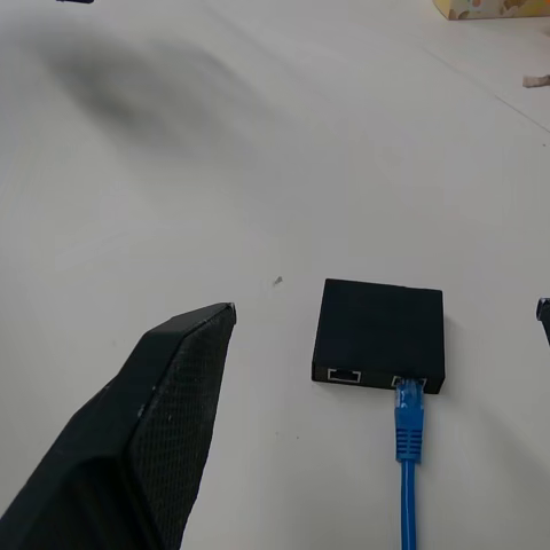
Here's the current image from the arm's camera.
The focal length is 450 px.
[request] How wide is the small black box at (379,337) where the fingers would close on it, in centimeters?
[reply] ~5.3 centimeters.
